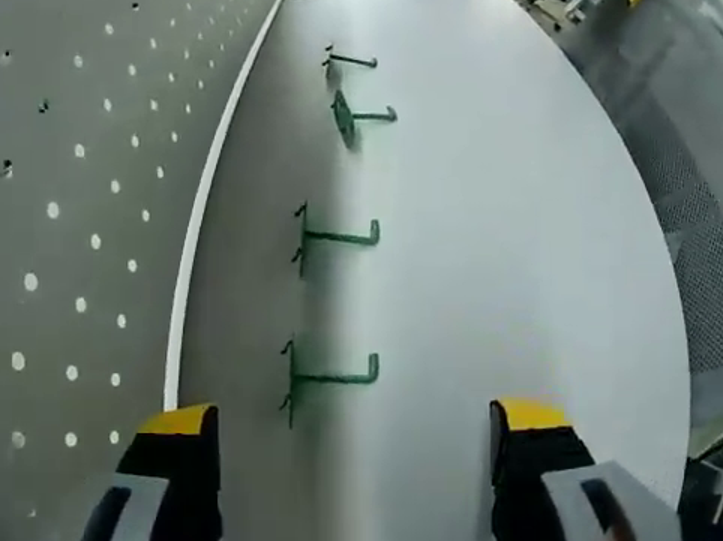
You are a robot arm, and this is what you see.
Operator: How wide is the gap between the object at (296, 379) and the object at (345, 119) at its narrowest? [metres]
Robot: 0.127 metres
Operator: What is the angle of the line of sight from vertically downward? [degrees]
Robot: 20°
